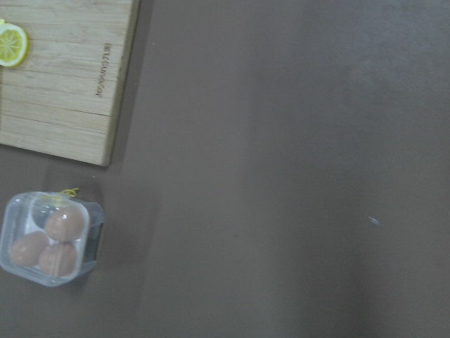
(1) What's the minimum gripper opening that fits around the egg at x=25, y=250? Measure in meters. Reply in plain English.
Solution: I'd estimate 0.04 metres.
(2) From this vantage point, how far off is the egg at x=25, y=250? Measure in meters. Reply in plain English.
Solution: It's about 0.40 metres away.
